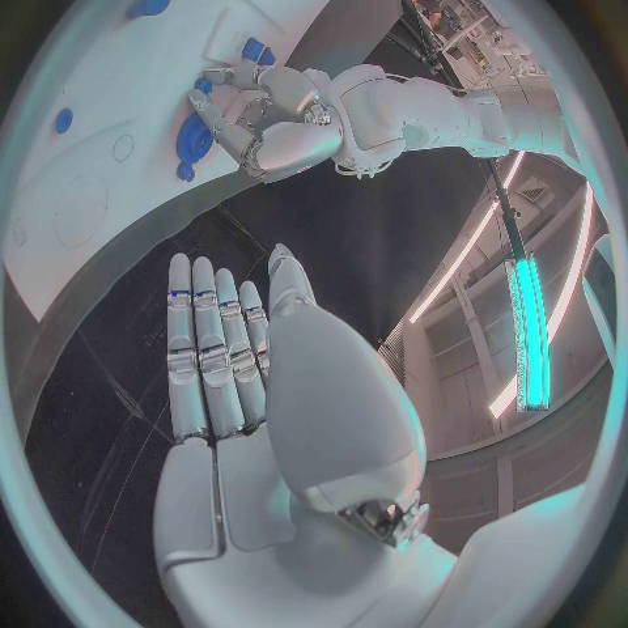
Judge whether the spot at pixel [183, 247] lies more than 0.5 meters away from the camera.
yes

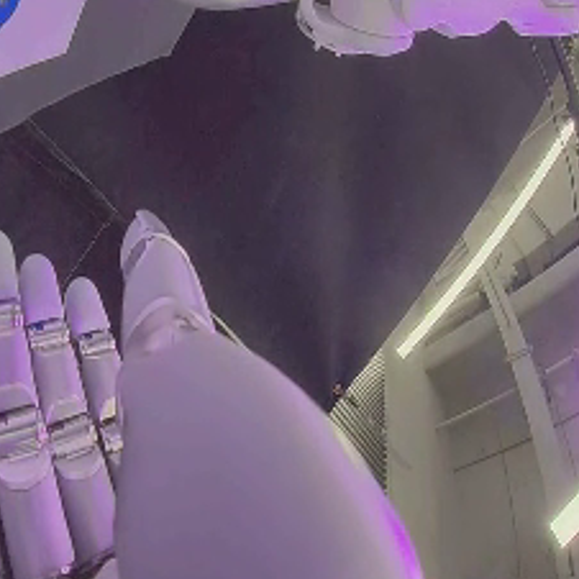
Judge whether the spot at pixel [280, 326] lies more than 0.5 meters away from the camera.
yes

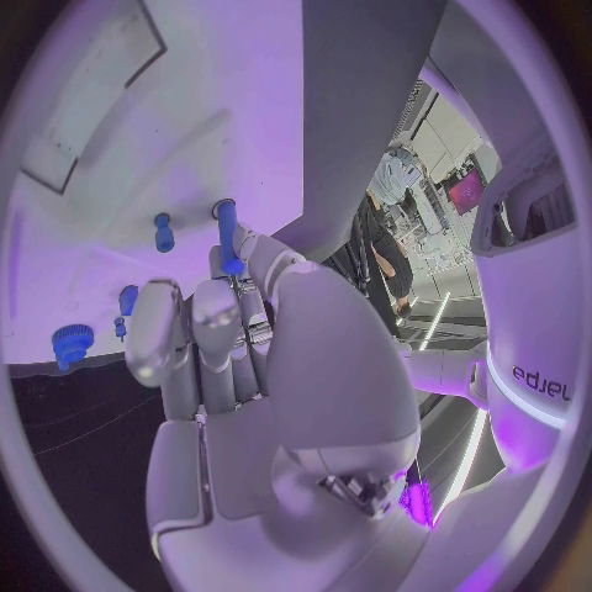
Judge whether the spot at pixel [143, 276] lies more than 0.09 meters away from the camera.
yes

